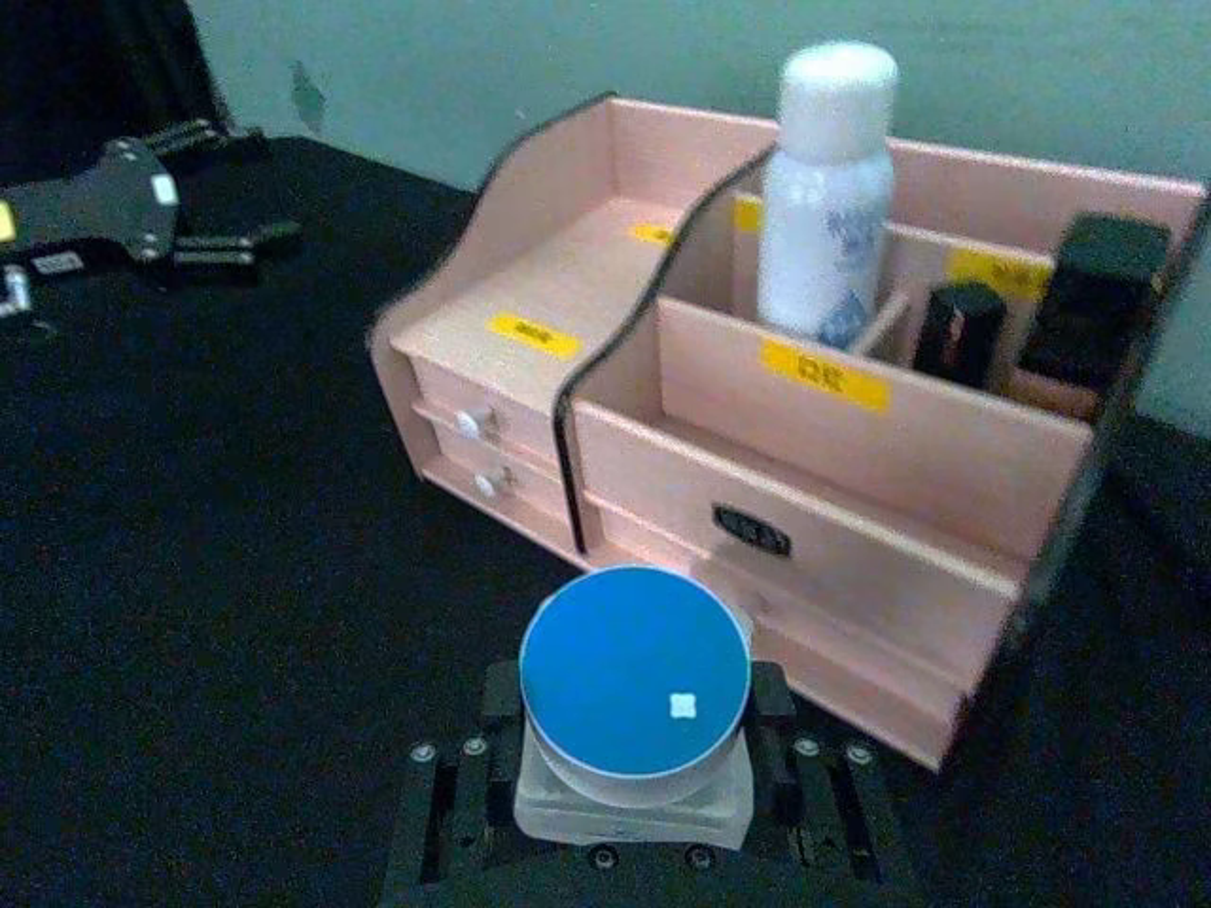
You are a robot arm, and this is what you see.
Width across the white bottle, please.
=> 4.3 centimetres
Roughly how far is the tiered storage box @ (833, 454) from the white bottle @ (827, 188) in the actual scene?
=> 10.0 centimetres
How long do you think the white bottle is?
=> 9.8 centimetres
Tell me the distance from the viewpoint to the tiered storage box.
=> 28.8 centimetres
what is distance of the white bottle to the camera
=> 24.2 centimetres
